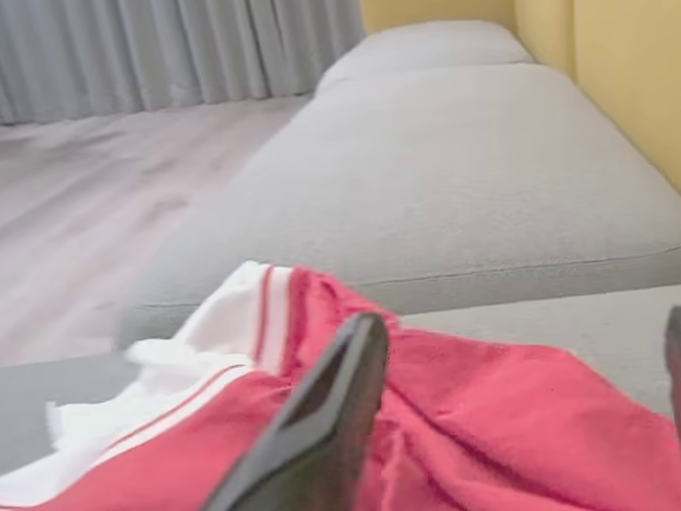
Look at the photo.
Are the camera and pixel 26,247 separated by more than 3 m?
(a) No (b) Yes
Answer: (a) No
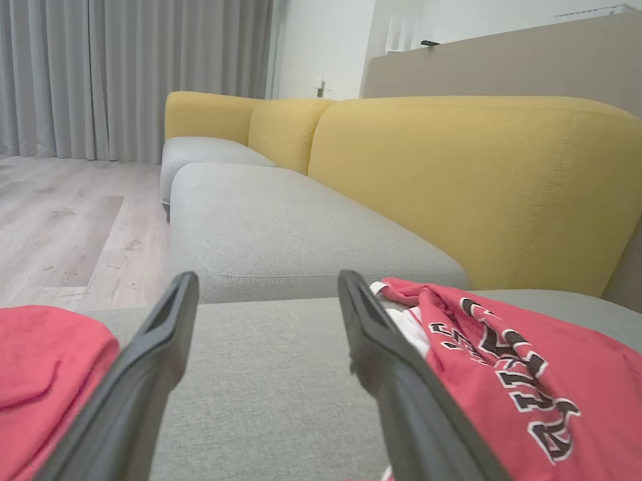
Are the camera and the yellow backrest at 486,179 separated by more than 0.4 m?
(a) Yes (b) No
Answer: (a) Yes
